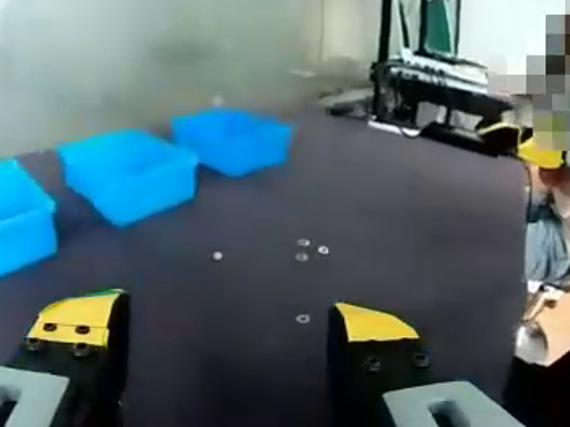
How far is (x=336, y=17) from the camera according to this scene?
41.71 inches

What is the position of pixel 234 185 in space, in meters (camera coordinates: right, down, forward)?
(-0.067, -0.037, 0.456)

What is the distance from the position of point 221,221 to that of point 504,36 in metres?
3.31

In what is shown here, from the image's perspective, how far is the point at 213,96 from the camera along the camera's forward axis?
0.78 metres

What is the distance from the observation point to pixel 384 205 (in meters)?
0.43

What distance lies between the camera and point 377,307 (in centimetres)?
27.3

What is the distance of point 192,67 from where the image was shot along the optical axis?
2.291 feet

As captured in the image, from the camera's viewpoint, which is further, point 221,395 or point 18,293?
point 18,293

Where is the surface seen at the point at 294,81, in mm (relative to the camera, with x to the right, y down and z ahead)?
(36, -400, 1009)

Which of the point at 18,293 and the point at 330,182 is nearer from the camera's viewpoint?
the point at 18,293

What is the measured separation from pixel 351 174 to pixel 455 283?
0.26 m

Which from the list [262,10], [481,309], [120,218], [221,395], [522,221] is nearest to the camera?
[221,395]

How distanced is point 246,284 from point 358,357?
21.5 centimetres

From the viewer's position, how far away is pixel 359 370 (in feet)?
0.25

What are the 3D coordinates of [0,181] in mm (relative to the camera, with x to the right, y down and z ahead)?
(-331, -24, 305)

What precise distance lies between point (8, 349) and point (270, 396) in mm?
186

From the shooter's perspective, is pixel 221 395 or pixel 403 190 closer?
pixel 221 395

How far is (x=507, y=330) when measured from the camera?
0.789 feet

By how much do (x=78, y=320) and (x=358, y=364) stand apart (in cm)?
7.6

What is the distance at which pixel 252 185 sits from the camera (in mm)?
461

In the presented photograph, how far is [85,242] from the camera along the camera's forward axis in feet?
1.01

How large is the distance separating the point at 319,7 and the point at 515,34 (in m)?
2.59

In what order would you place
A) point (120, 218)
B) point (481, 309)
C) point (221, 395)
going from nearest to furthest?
point (221, 395), point (481, 309), point (120, 218)
